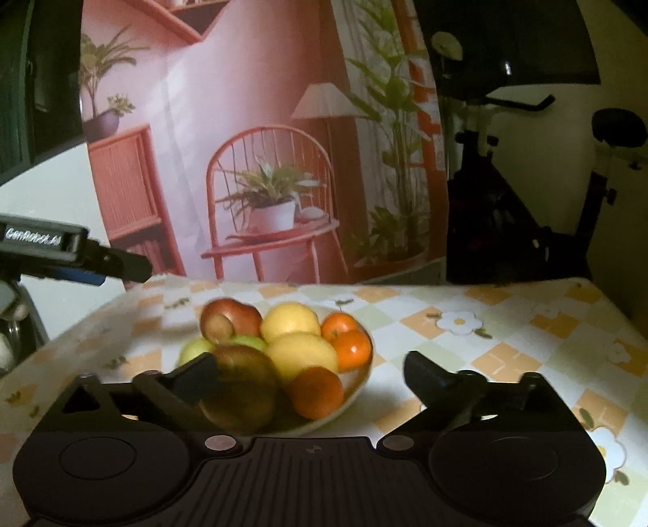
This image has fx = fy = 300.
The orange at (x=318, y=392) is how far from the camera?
19.8 centimeters.
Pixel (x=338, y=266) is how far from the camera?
108.0 centimeters.
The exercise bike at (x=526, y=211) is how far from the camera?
87.5 centimeters.
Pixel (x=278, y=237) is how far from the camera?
96.7 centimeters.
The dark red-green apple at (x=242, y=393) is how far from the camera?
18.2 centimeters.
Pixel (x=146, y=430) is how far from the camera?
5.6 centimeters.
